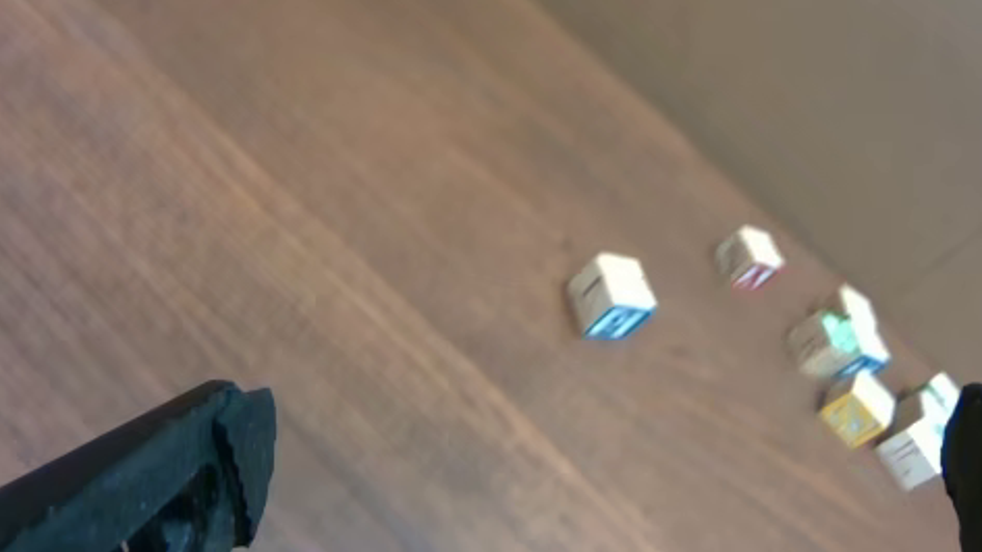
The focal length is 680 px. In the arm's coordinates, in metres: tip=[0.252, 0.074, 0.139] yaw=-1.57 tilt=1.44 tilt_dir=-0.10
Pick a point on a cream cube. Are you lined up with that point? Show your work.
Cream cube: at (611, 295)
Where the gripper would land, going straight down: below the picture
Error right in the picture ≈ 0.103 m
Error up in the picture ≈ 0.181 m
Picture right, in the arm's axes = (cos(yaw), sin(yaw)) = (cos(-1.57), sin(-1.57)) = (0.001, -1.000)
Picture up, in the arm's axes = (-sin(yaw), cos(yaw)) = (1.000, 0.001)
Move = error right × picture right + error up × picture up = 0.103 × (0.001, -1.000) + 0.181 × (1.000, 0.001) = (0.181, -0.103) m
Target = tip + move = (0.252, 0.074) + (0.181, -0.103) = (0.433, -0.029) m
Length of the move = √(0.181² + (-0.103)²) = 0.208 m
Lined up (within 0.02 m)? 0.208 ≥ 0.02, so no
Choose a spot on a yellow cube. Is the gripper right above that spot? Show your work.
Yellow cube: at (860, 401)
Where the gripper would land, going straight down: below the picture
Error right in the picture ≈ 0.300 m
Error up in the picture ≈ 0.206 m
Picture right, in the arm's axes = (cos(yaw), sin(yaw)) = (cos(-1.57), sin(-1.57)) = (0.001, -1.000)
Picture up, in the arm's axes = (-sin(yaw), cos(yaw)) = (1.000, 0.001)
Move = error right × picture right + error up × picture up = 0.300 × (0.001, -1.000) + 0.206 × (1.000, 0.001) = (0.206, -0.300) m
Target = tip + move = (0.252, 0.074) + (0.206, -0.300) = (0.458, -0.226) m
Length of the move = √(0.206² + (-0.300)²) = 0.364 m
Lined up (within 0.02 m)? 0.364 ≥ 0.02, so no
